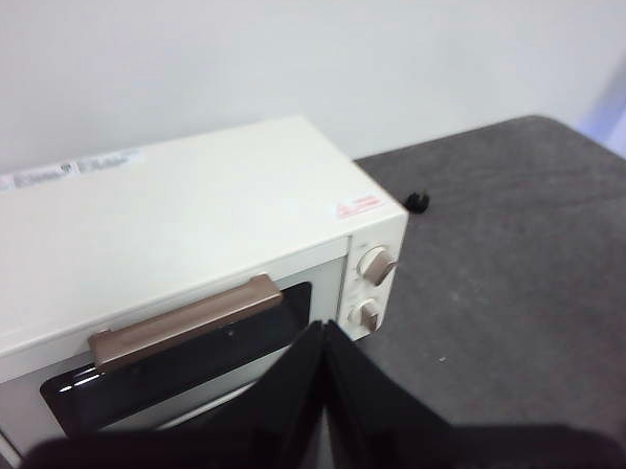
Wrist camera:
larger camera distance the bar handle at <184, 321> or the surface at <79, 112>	The surface at <79, 112>
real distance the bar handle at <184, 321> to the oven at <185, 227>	90 millimetres
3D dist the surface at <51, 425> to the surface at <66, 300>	110 millimetres
